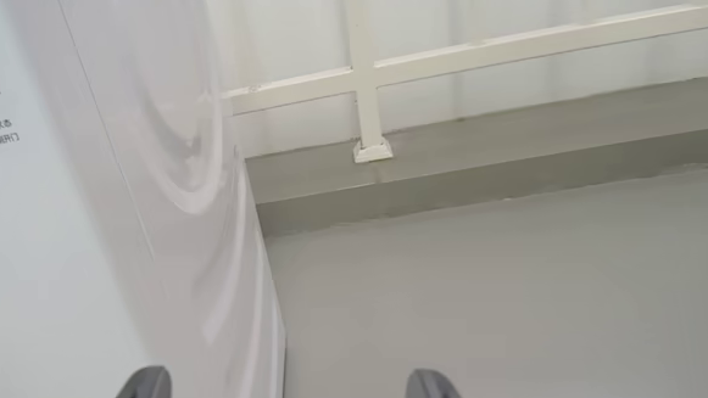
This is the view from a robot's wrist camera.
- camera depth of the surface at (653, 353): 73.3 centimetres
- closer to viewer the surface at (178, 356) vs the surface at (232, 192): the surface at (178, 356)
- greater camera distance (the surface at (603, 37), the surface at (374, 267)): the surface at (603, 37)
- the surface at (335, 385) range from camera: 75.3 centimetres
- distance camera to the surface at (606, 132): 118.8 centimetres
